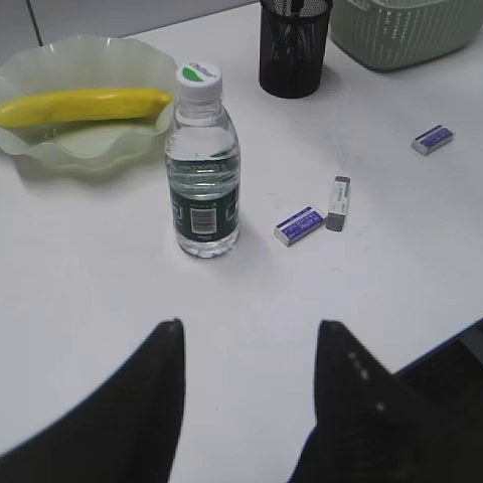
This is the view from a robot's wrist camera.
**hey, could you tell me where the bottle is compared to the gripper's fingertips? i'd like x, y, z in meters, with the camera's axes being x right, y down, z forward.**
(-0.029, -0.091, 0.233)

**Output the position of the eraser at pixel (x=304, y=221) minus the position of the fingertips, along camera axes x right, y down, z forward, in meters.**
(0.058, -0.037, 0.338)

